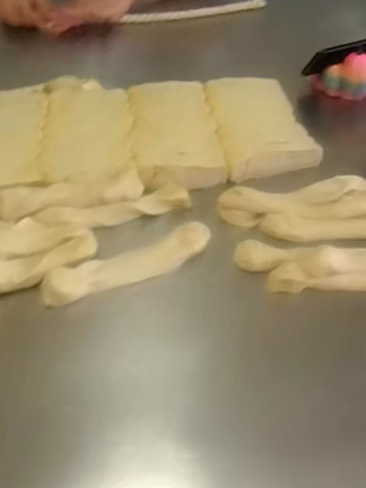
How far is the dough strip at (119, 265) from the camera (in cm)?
53.9
